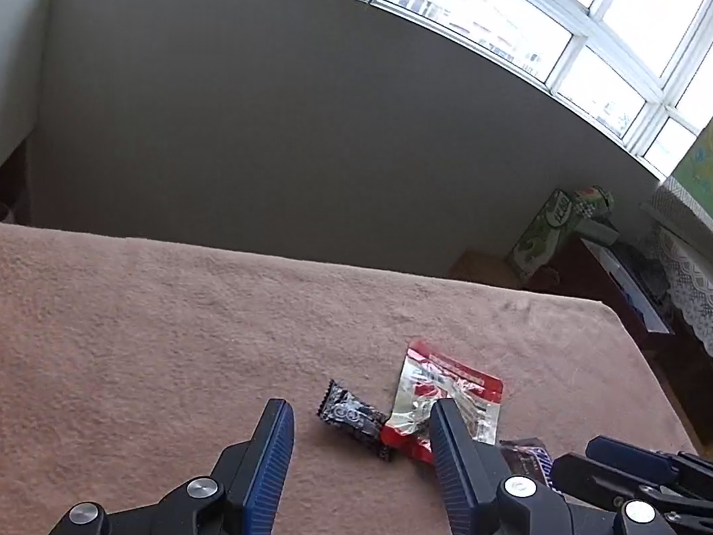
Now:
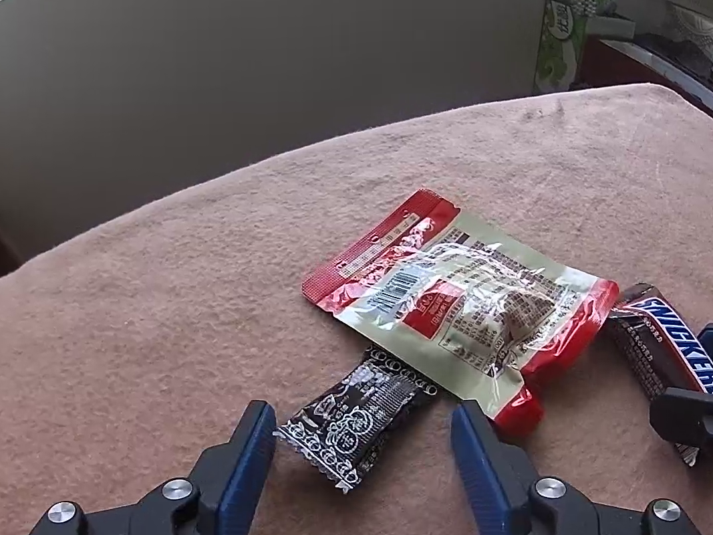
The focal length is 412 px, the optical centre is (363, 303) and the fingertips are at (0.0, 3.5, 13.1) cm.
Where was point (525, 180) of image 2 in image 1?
[490, 353]
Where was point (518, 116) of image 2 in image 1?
[500, 304]
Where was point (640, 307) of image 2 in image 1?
[530, 450]
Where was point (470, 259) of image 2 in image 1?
[451, 385]
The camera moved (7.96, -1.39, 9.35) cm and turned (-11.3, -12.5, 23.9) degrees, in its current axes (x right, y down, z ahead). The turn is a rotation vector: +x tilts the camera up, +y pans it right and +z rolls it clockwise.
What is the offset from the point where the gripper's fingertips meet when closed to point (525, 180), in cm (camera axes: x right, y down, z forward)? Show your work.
Same point in image 1: (490, 353)
Lens distortion: too large to triangulate
Depth: about 19.8 cm
Right of the camera: about 8.5 cm
Down from the camera: about -6.4 cm
From the fingertips = (right, down, depth) - fingertips = (8.5, -6.4, 19.8) - (0.0, 3.5, 13.1) = (8.5, -9.9, 6.7) cm
Would the fingertips close on that exact spot? no
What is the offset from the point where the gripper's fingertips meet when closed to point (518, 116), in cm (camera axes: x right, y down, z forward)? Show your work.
Same point in image 1: (500, 304)
Lens distortion: too large to triangulate
Depth: about 24.2 cm
Right of the camera: about 10.4 cm
Down from the camera: about -12.5 cm
From the fingertips = (right, down, depth) - fingertips = (10.4, -12.5, 24.2) - (0.0, 3.5, 13.1) = (10.4, -16.0, 11.1) cm
Would the fingertips close on that exact spot? no
